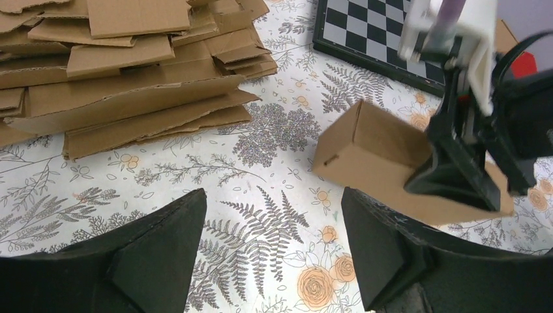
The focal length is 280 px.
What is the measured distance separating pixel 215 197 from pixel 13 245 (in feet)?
0.55

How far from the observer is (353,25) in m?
0.44

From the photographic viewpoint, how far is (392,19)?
0.47 m

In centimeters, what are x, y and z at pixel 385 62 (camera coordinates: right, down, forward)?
(16.4, -14.8, 42.5)

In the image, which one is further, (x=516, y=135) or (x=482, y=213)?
(x=482, y=213)

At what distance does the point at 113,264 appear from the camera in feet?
0.21

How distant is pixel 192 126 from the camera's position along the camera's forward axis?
271mm

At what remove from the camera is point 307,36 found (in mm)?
426

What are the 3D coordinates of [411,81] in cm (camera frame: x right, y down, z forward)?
(21.0, -12.3, 43.6)

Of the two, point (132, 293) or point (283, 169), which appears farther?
point (283, 169)

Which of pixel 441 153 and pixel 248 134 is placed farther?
pixel 248 134

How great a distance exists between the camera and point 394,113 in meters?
0.42

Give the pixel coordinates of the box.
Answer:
(372, 150)

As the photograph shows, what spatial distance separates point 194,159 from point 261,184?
0.253 feet

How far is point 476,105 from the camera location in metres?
0.17

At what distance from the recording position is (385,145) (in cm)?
25.0

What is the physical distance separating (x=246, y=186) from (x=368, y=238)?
21.2cm

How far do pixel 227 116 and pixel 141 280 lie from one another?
227 mm
